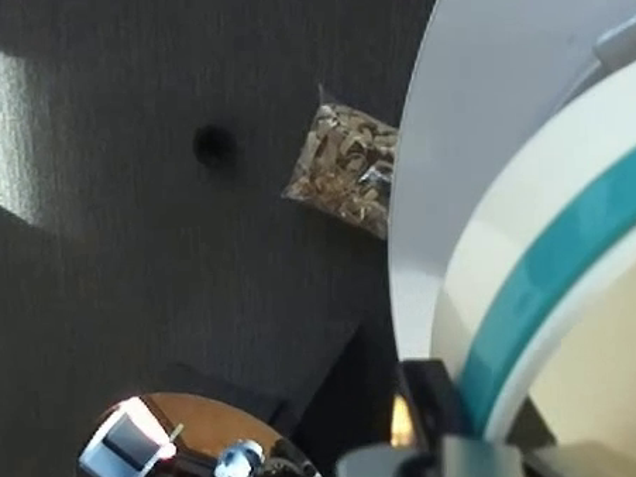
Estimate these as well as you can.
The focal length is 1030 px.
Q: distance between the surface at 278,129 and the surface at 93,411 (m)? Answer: 0.77 m.
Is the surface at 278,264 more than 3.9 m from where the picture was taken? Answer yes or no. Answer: No.
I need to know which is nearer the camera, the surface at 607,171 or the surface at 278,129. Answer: The surface at 607,171.
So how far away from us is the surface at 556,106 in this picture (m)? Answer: 0.27 m.
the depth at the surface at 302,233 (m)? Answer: 1.73 m.
